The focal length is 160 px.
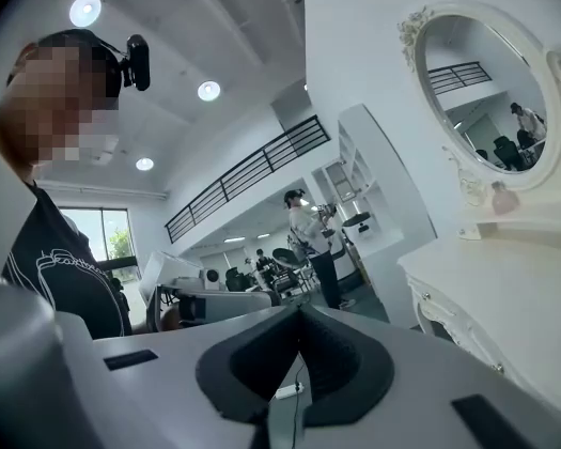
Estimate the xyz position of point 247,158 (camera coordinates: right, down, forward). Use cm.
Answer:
(-89.7, -173.4, 409.8)

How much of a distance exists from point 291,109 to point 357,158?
11.764 ft

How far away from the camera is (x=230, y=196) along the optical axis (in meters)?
4.317

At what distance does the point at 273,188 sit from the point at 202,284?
148.17 inches

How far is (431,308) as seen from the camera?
435 millimetres

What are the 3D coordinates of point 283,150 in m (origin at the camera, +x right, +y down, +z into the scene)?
(0.056, -1.848, 3.807)

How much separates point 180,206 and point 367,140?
5591mm

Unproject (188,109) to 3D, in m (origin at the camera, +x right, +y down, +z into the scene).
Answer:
(-2.521, -3.038, 3.533)

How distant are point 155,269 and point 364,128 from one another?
149.9 centimetres

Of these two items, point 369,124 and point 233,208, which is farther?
point 233,208

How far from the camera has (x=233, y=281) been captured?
2.819m

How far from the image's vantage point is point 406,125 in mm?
696

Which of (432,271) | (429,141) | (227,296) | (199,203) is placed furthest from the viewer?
(199,203)

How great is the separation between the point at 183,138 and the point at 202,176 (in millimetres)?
1414

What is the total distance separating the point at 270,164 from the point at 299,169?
0.796m

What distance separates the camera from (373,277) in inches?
45.63

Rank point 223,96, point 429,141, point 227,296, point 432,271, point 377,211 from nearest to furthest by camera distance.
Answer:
point 227,296 → point 432,271 → point 429,141 → point 377,211 → point 223,96

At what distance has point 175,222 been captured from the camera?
4985mm

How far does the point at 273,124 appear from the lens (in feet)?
12.801

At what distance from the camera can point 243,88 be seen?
3551 mm

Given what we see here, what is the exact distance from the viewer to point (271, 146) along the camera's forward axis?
12.910 feet

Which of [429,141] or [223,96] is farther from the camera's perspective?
[223,96]

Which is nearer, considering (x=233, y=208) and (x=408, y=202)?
(x=408, y=202)
